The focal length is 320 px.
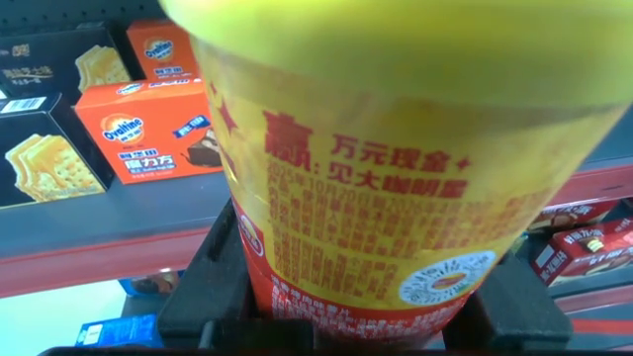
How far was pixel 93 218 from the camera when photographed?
322mm

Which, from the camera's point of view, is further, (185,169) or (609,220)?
(609,220)

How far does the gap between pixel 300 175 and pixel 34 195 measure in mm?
402

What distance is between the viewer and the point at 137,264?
320mm

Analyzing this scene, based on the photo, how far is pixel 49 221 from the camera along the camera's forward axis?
32.1 cm

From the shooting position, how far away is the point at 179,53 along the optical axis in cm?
43.6

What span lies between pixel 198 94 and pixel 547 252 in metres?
0.744

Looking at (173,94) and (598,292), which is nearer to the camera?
(173,94)

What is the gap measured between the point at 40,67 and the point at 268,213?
522 mm

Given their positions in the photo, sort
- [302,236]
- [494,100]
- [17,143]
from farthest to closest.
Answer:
[17,143]
[302,236]
[494,100]

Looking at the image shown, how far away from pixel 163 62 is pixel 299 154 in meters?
0.473

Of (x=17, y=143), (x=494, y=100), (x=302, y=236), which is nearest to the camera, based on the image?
(x=494, y=100)

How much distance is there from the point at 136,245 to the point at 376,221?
0.322 m

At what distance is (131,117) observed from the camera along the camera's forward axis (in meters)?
0.297

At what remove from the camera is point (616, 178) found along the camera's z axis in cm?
35.8

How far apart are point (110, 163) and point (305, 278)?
362mm

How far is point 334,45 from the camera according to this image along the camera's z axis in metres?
0.035

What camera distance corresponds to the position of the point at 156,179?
35.4 centimetres

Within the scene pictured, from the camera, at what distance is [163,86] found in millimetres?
296

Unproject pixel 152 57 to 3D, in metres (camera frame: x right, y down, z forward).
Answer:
(-0.217, -0.170, 0.433)

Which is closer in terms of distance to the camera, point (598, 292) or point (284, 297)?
point (284, 297)

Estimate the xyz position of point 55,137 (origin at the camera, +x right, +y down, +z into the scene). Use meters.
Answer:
(-0.235, -0.042, 0.292)

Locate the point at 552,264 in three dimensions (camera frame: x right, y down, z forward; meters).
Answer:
(0.495, 0.167, 0.665)
